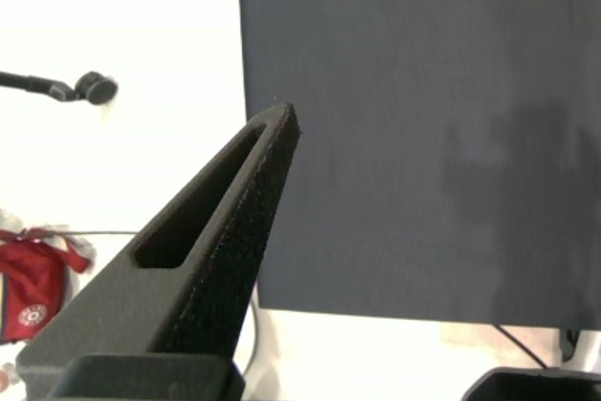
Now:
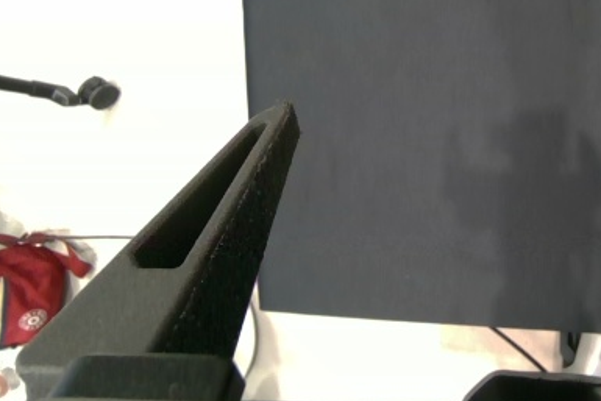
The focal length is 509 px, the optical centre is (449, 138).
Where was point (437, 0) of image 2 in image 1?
out of view
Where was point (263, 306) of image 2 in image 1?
[262, 304]
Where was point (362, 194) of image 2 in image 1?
[361, 191]
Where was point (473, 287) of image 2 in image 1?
[473, 284]
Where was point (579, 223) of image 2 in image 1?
[579, 220]
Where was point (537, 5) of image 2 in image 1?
[537, 0]
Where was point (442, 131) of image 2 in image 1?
[441, 128]
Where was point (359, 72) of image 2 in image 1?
[357, 68]
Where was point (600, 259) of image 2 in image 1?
[599, 256]
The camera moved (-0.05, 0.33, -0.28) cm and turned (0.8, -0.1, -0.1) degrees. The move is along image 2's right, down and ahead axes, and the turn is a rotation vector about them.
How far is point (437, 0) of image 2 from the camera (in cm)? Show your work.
Same point in image 1: out of view, so can't triangulate
Estimated depth ≈ 42.1 cm
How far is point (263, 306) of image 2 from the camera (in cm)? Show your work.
Same point in image 1: (262, 304)
Lens distortion: small
Without the rotation = (262, 304) rotated by (-0.8, 0.1, 0.1) degrees = (262, 311)
Shift in y = 311 − 306 = 5 px, too small to triangulate
Estimated depth ≈ 46.7 cm
